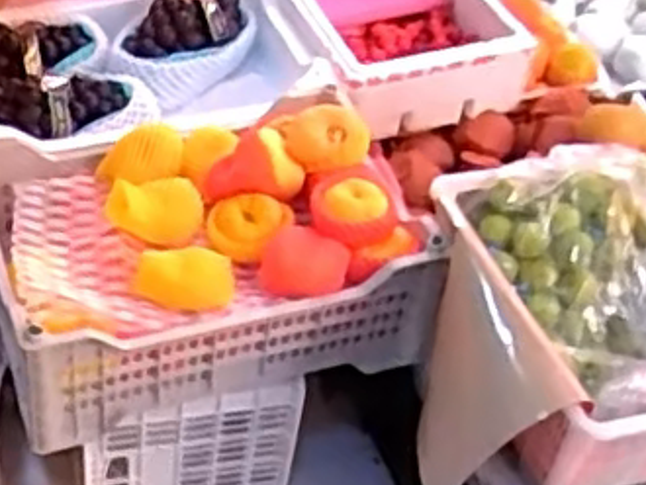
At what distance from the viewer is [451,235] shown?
52.96 inches

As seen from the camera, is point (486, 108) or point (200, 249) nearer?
point (200, 249)

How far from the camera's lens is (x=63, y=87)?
5.174 ft

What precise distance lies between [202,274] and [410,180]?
1.454ft

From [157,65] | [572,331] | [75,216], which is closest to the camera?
[572,331]

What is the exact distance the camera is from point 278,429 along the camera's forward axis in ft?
4.830

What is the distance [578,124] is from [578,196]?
0.430 meters

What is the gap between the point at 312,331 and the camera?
1.374m

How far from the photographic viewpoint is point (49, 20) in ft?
5.733

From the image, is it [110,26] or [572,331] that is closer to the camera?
[572,331]

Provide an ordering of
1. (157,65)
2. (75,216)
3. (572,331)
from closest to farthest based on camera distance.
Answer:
(572,331), (75,216), (157,65)

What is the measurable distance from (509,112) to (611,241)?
1.569 ft

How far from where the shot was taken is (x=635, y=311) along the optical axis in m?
1.333

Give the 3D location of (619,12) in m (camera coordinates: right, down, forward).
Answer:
(0.528, -0.412, 2.111)

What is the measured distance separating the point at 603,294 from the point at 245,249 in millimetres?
423

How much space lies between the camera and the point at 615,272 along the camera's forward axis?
52.38 inches

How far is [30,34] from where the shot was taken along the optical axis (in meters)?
1.670

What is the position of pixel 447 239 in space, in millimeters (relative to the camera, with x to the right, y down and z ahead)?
(144, -3, 1340)

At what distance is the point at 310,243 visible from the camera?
137.1 centimetres

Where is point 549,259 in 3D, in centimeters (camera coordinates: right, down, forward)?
(26.2, 2.1, 134.4)

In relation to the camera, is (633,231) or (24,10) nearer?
(633,231)

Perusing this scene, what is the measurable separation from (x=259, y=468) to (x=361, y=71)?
22.99 inches

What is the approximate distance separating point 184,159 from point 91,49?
1.090 feet
